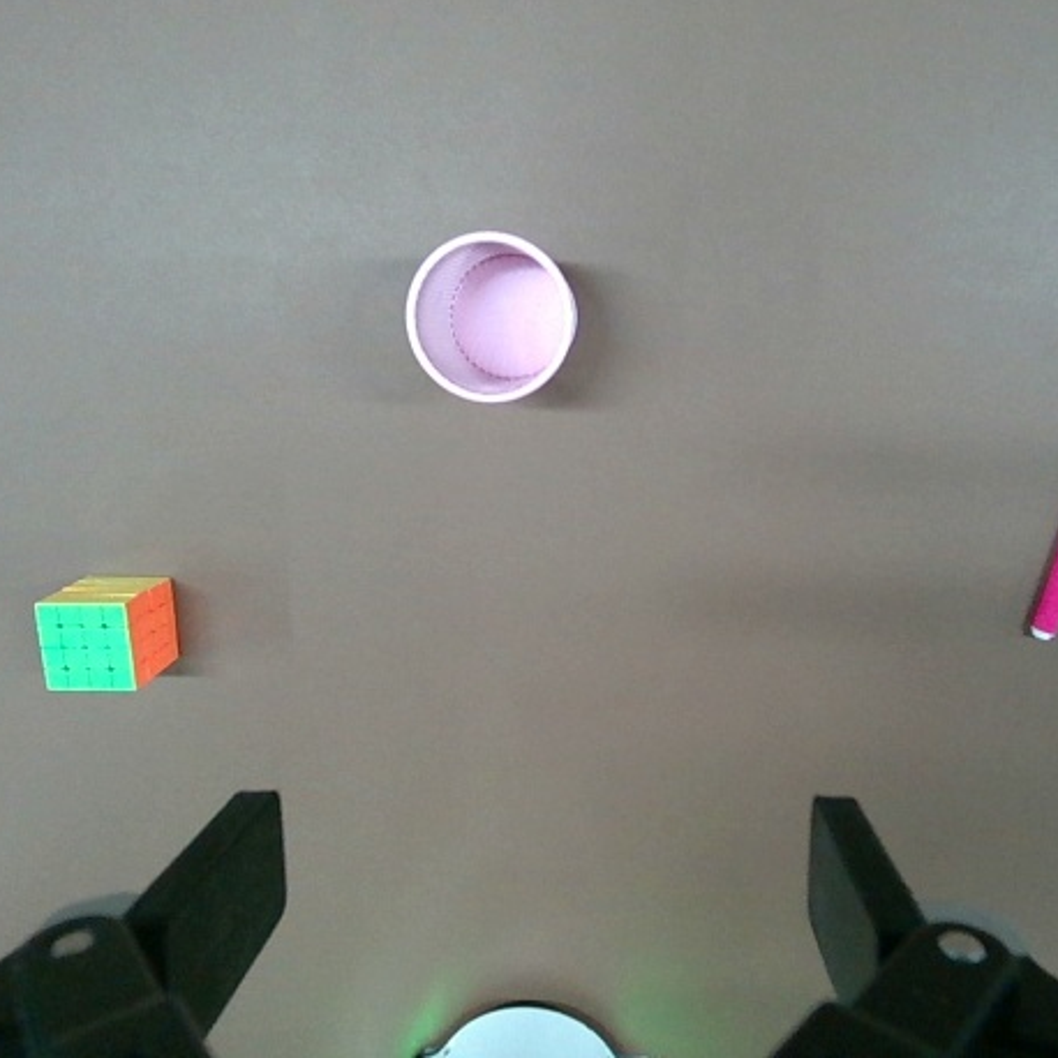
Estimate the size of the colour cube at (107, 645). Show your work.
Physical size ~ 7.4 cm
Endpoints: (107, 578), (107, 689)
Size in pixels = 689 - 578 = 111 px
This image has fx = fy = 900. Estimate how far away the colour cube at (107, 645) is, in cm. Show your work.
Depth = focal length * physical size / size in pixels = 900 * 7.4 / 111 = 60.0 cm
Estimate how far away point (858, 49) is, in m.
0.536
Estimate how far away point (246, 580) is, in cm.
61.4
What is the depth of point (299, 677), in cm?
62.9
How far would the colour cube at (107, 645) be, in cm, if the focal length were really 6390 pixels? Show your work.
Depth = focal length * physical size / size in pixels = 6390 * 7.4 / 111 = 426.0 cm
